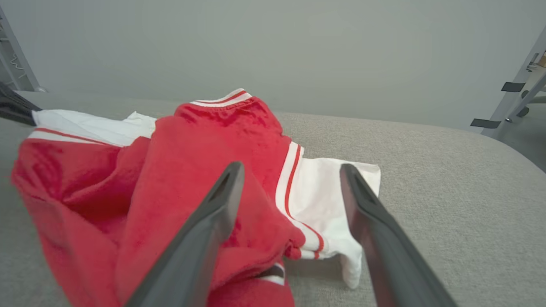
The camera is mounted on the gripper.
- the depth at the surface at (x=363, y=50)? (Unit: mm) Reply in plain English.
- 482 mm.
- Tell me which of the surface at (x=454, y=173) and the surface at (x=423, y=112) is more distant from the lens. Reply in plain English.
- The surface at (x=423, y=112) is more distant.
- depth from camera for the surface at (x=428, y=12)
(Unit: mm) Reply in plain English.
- It's roughly 423 mm from the lens.
